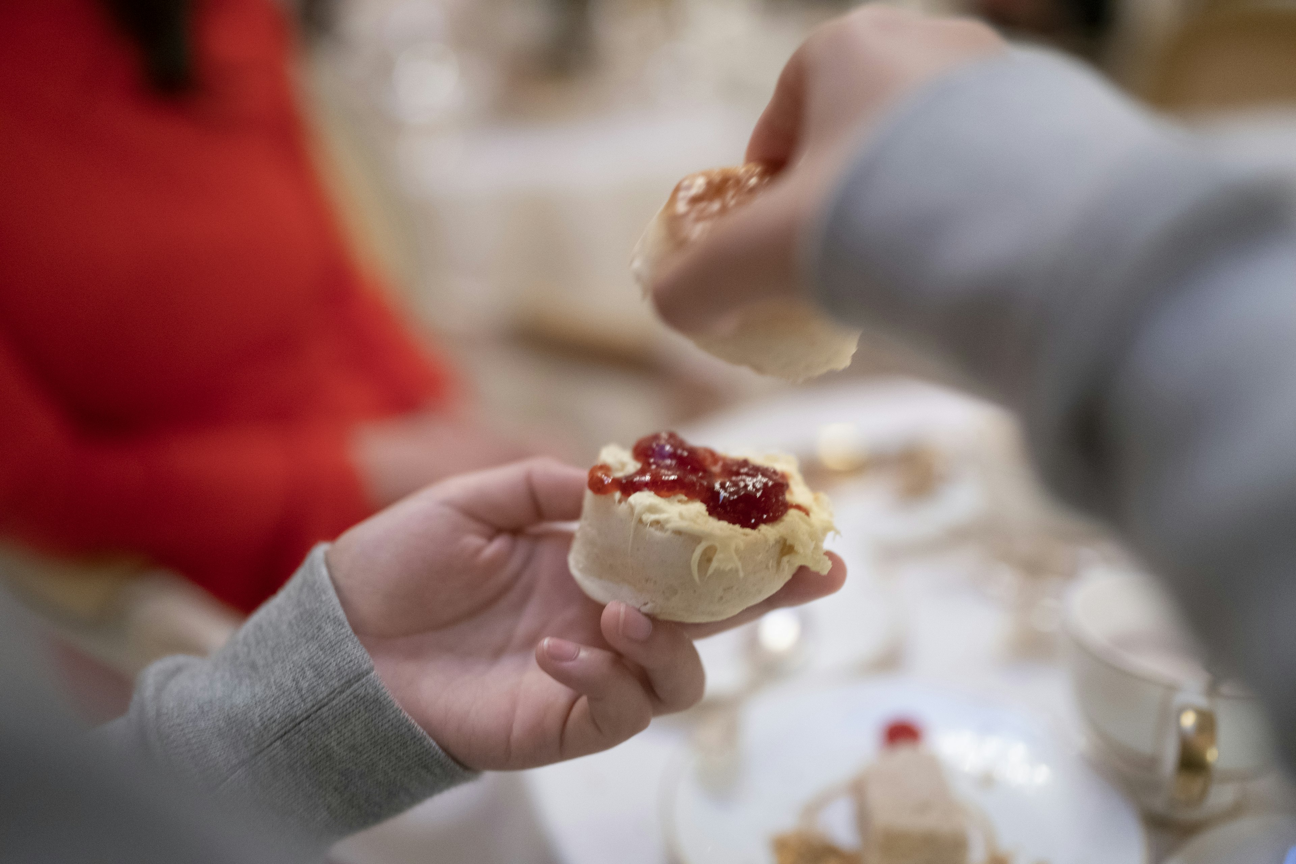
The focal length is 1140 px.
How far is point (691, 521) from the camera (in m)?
0.325
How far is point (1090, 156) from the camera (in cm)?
22.1
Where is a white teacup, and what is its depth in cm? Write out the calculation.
Position in the image: (1159, 700)
Opposite edges: (1081, 581), (1226, 808)
Span in the image = √((1226 - 1081)² + (808 - 581)²) = 269 px
Actual span ≈ 8.5 cm
Distance = focal length × actual span / span in the image = 1140 × 8.5 / 269 = 36.0 cm
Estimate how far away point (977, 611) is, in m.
0.483
